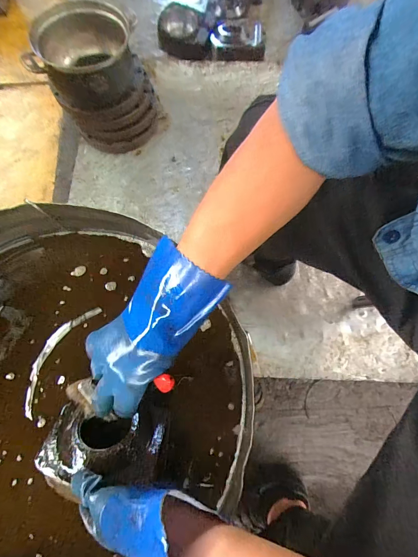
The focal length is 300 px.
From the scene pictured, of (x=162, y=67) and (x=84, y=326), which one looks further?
(x=162, y=67)

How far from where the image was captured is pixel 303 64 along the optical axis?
22.3cm

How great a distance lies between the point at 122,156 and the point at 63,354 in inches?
27.45

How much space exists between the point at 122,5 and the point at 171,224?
1.345 m

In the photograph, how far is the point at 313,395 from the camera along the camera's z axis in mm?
748

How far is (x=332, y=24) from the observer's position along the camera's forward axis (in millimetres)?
220

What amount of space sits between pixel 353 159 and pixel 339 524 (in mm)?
357

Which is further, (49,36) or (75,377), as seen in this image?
(49,36)

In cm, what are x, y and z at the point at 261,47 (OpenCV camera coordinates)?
(20.3, -89.9, 117.2)

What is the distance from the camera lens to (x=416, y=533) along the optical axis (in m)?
0.277

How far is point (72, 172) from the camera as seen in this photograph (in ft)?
3.120

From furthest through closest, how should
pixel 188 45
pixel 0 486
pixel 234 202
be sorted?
pixel 188 45
pixel 0 486
pixel 234 202

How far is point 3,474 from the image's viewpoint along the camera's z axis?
44.1 cm

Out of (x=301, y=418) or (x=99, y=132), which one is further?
(x=99, y=132)

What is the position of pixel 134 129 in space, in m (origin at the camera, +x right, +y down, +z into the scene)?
(-0.236, -0.468, 0.948)

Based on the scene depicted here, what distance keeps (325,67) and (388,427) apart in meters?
0.810

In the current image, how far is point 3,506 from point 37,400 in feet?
0.472

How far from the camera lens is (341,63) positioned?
20.2 cm

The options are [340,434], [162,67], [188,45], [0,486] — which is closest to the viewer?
[0,486]

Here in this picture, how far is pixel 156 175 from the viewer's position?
95.5cm

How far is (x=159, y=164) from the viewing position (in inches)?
37.83

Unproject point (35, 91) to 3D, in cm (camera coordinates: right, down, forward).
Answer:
(-64.6, -69.8, 112.3)

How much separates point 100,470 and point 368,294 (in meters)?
0.450
